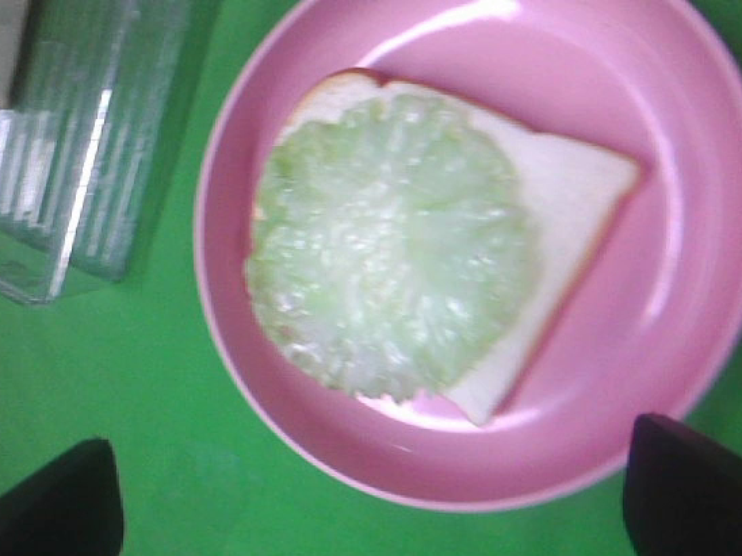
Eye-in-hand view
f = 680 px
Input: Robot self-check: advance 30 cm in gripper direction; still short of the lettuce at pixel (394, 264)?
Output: nope
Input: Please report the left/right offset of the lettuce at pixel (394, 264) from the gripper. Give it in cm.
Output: It comes to 1.6 cm right.
